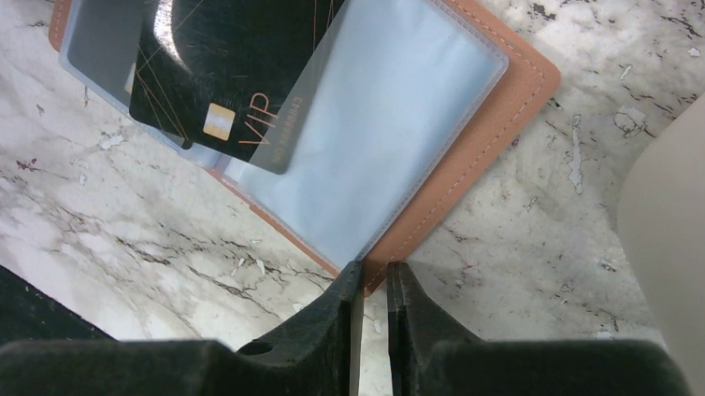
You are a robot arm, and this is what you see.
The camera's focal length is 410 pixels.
What's the depth to the black VIP card at column 231, row 69? (Unit: millimeters) Digits only.
Answer:
130
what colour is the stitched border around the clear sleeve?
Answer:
The stitched border is brown.
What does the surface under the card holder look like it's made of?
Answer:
Marble, or a marble-look material
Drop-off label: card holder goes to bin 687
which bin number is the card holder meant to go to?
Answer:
Bin 687
With respect to the gripper, is the black VIP card at column 231, row 69 located on the left or on the right?
Answer:
left
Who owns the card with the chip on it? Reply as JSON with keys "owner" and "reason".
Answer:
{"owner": null, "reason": "can't tell who owns the card from the photo"}
